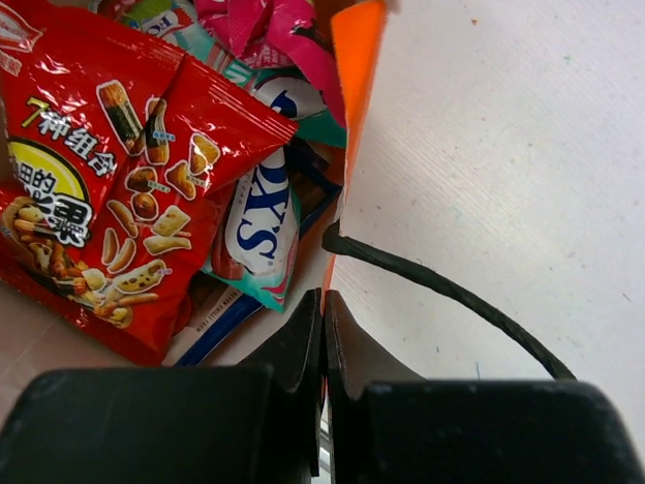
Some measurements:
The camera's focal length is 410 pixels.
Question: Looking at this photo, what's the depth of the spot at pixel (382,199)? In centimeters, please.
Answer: 35.0

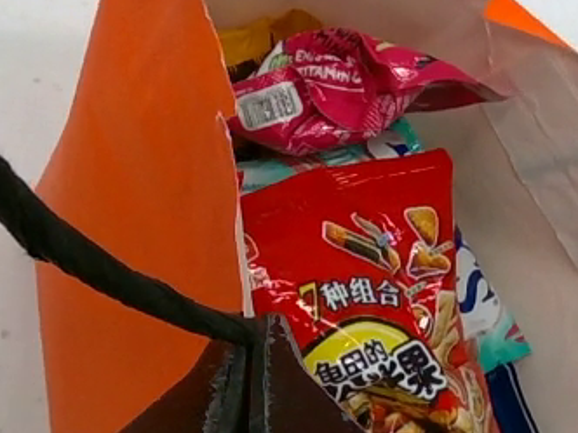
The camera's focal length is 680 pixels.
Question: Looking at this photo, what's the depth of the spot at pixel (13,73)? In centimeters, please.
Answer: 41.1

